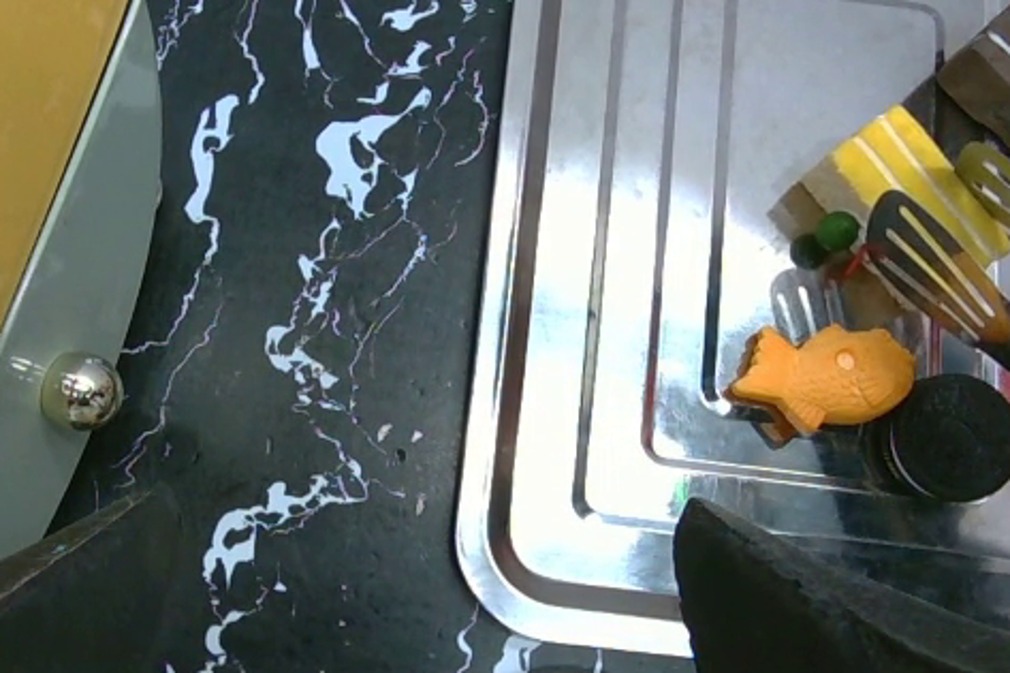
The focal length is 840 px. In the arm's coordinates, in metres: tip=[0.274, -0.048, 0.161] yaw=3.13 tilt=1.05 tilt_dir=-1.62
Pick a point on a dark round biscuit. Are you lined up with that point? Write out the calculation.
Dark round biscuit: pixel (951, 441)
Going straight down, the gripper lands at: (409, 542)
Offset right in the picture ≈ 0.189 m
Offset up in the picture ≈ 0.034 m
Picture right, in the arm's axes = (cos(yaw), sin(yaw)) = (cos(3.13), sin(3.13)) = (-1.000, 0.012)
Picture up, in the arm's axes = (-sin(yaw), cos(yaw)) = (-0.012, -1.000)
Move = offset right × picture right + offset up × picture up = 0.189 × (-1.000, 0.012) + 0.034 × (-0.012, -1.000) = (-0.189, -0.032) m
Goal = tip + move = (0.274, -0.048) + (-0.189, -0.032) = (0.085, -0.080) m
Distance to move = √((-0.189)² + (-0.032)²) = 0.192 m
Lined up (within 0.02 m)? 0.192 ≥ 0.02, so no
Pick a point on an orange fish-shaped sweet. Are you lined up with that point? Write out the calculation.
Orange fish-shaped sweet: pixel (823, 377)
Going straight down, the gripper lands at: (409, 542)
Offset right in the picture ≈ 0.144 m
Offset up in the picture ≈ 0.057 m
Picture right, in the arm's axes = (cos(yaw), sin(yaw)) = (cos(3.13), sin(3.13)) = (-1.000, 0.012)
Picture up, in the arm's axes = (-sin(yaw), cos(yaw)) = (-0.012, -1.000)
Move = offset right × picture right + offset up × picture up = 0.144 × (-1.000, 0.012) + 0.057 × (-0.012, -1.000) = (-0.145, -0.055) m
Goal = tip + move = (0.274, -0.048) + (-0.145, -0.055) = (0.129, -0.103) m
Distance to move = √((-0.145)² + (-0.055)²) = 0.155 m
Lined up (within 0.02 m)? 0.155 ≥ 0.02, so no
